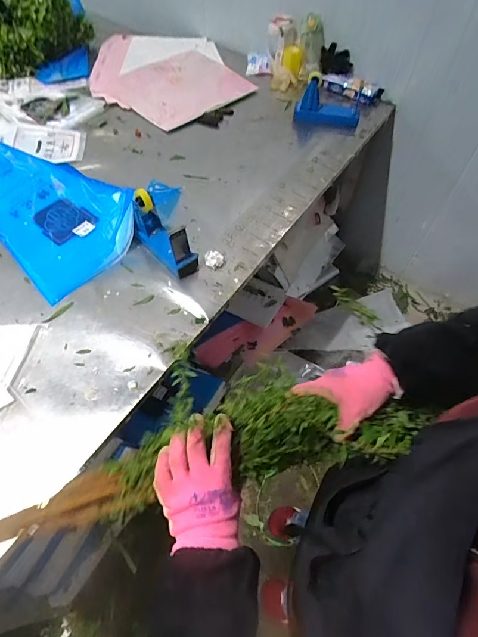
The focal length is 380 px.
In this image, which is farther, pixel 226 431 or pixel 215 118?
pixel 215 118

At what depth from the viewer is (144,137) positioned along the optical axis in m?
1.126

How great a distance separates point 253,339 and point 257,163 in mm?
654

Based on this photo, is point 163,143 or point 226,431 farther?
point 163,143

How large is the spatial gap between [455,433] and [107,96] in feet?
4.562

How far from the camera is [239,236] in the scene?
0.950 m

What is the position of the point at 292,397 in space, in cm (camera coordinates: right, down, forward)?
(6.9, 10.2, 49.3)

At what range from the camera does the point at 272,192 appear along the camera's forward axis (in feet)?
3.381

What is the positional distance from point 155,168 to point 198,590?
40.16 inches

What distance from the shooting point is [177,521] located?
404 millimetres

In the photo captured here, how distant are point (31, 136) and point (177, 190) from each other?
0.494m

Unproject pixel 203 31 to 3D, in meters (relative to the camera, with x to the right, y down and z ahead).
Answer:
(-0.139, -1.120, 1.479)

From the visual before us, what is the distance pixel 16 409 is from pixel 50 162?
2.295 ft

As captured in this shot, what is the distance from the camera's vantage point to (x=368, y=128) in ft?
4.210

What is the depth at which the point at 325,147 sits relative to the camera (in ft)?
3.762

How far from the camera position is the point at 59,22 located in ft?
4.122

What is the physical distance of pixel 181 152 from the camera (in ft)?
3.624

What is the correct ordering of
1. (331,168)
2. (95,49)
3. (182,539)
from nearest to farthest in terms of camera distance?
1. (182,539)
2. (331,168)
3. (95,49)

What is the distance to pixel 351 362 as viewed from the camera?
1.670 m

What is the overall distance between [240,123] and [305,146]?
0.800 ft

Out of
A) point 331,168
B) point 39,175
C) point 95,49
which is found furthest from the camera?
point 95,49

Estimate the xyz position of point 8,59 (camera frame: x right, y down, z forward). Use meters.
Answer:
(-0.747, -0.839, 1.224)

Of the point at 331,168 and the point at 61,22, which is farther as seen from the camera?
the point at 61,22
